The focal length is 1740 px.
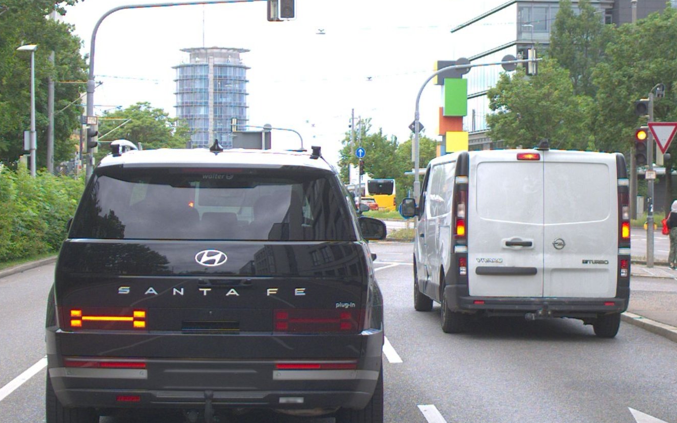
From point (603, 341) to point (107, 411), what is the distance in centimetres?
978

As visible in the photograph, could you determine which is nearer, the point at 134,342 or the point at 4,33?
the point at 134,342

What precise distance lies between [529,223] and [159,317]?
29.8 ft

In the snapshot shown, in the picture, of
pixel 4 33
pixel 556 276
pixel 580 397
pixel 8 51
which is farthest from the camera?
pixel 8 51

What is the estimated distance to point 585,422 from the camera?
11.4 m

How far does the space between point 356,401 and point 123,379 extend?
1.19 m

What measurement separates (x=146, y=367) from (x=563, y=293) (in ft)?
30.2

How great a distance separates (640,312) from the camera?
802 inches

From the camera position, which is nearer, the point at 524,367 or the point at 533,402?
the point at 533,402

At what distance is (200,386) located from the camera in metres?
8.83

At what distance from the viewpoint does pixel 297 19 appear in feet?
136

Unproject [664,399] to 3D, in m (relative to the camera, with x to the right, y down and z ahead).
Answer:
(2.39, 1.37, 12.85)

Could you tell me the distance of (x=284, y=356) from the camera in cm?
866

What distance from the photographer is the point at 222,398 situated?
8.76m

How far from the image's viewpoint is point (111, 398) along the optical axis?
8795mm

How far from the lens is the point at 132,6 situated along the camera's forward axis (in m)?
42.2

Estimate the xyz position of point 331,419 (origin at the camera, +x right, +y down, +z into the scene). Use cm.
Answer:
(-4, 107, 898)

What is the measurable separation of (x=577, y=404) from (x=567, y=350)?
4.05 m

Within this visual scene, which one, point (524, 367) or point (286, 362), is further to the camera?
point (524, 367)

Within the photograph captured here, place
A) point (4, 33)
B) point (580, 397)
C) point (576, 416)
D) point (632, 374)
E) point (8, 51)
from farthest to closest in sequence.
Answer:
1. point (8, 51)
2. point (4, 33)
3. point (632, 374)
4. point (580, 397)
5. point (576, 416)

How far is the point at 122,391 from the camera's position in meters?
8.75

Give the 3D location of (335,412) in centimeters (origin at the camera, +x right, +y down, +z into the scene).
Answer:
(-1, 101, 881)

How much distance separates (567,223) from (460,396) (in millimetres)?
5027
